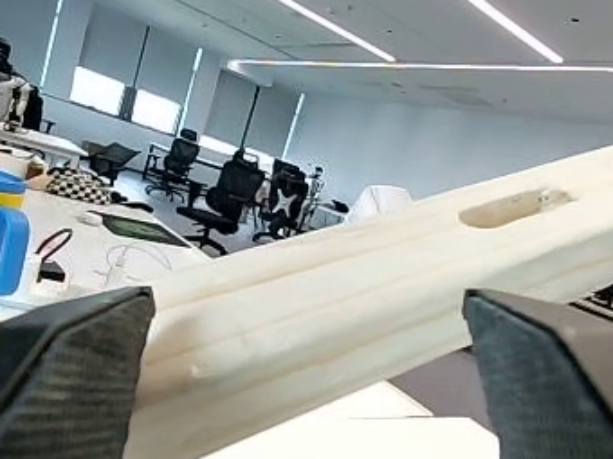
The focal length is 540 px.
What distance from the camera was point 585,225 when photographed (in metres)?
0.13

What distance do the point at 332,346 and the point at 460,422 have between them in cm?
87.4

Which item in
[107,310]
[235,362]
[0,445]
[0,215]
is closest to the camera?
[0,445]

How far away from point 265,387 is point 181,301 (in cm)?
2.6

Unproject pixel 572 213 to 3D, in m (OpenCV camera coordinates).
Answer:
(0.066, -0.004, 0.137)

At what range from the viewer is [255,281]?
0.388ft

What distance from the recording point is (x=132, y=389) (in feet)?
0.29

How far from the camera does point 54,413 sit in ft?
0.21

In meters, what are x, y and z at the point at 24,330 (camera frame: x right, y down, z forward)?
(-0.035, 0.013, 0.067)

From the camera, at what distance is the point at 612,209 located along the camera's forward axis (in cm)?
13.9

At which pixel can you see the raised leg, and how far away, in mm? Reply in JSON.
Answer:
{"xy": [435, 274], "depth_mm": 113}

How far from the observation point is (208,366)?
0.10 metres

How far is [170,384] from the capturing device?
9.6 cm

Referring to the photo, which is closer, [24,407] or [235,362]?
[24,407]

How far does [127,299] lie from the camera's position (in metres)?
0.09

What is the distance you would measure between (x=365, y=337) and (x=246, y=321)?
2.4 cm

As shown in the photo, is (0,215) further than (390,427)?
No
